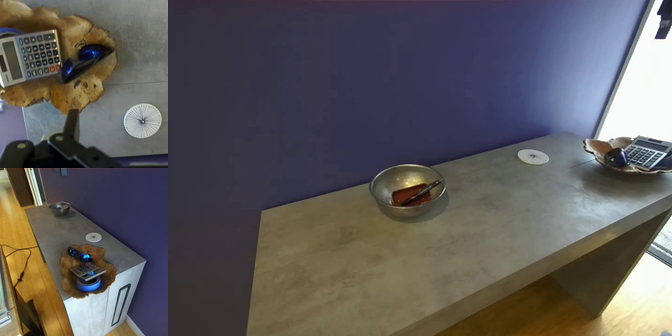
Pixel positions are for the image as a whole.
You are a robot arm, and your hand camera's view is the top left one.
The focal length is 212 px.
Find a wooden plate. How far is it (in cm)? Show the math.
Pixel: (70, 29)
Edges: (30, 105), (55, 9)
Span in the image = sqrt((55 - 30)^2 + (105 - 9)^2) = 99 px
Physical span: about 22.8 cm
Depth = focal length * physical span / span in the image = 212 * 22.8 / 99 = 48.8 cm
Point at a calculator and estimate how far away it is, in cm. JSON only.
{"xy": [24, 58], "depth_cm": 46.8}
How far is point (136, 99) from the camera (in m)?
0.576
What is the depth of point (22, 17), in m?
0.464
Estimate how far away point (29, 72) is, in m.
0.482
